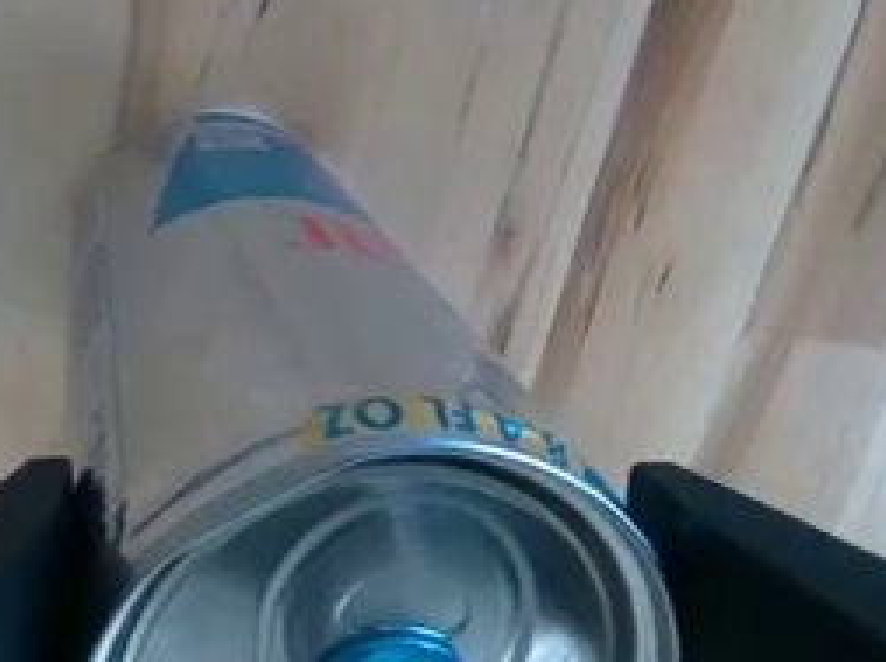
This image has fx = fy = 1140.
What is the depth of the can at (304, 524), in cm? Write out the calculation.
Actual span ≈ 4.1 cm
Edges: (107, 521), (636, 531)
Apparent span = √((636 − 107)² + (531 − 521)²) = 529 px
Depth = focal length × actual span / apparent span = 1140 × 4.1 / 529 = 8.8 cm
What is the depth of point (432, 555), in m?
0.09
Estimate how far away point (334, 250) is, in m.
0.13
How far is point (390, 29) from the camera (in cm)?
21.1
